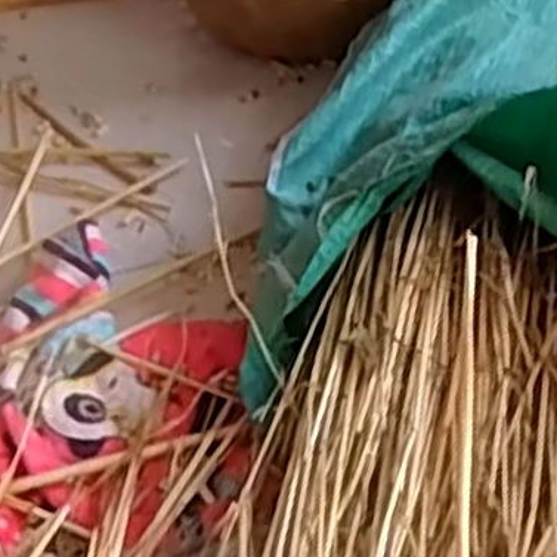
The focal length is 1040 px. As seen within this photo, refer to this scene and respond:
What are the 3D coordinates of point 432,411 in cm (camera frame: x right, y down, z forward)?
(11.0, 9.4, 75.3)

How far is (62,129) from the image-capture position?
1163 mm

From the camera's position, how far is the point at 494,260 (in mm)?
821

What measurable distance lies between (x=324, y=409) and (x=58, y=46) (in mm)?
696

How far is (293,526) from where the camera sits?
2.374 feet

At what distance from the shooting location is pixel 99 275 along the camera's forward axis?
1.001 metres

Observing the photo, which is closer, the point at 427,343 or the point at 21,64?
the point at 427,343

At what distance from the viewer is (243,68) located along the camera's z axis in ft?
3.932

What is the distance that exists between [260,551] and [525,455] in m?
0.193

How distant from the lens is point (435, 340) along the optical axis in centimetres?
78.4

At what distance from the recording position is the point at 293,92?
1175 mm

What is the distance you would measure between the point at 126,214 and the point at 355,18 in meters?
0.329

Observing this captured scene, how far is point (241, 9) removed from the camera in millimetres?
1076

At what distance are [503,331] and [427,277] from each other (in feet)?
0.246

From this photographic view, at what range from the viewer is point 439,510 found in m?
0.723

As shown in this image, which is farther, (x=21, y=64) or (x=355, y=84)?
(x=21, y=64)

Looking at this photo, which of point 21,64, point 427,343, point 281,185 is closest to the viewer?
point 427,343

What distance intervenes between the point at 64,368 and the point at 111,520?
17.6 cm

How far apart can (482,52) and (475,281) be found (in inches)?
9.68

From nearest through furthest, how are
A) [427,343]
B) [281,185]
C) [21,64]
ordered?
[427,343], [281,185], [21,64]

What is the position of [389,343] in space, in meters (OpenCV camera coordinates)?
(0.083, 0.048, 0.783)

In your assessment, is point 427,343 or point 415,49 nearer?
point 427,343

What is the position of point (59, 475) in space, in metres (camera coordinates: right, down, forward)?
(-0.177, 0.158, 0.867)
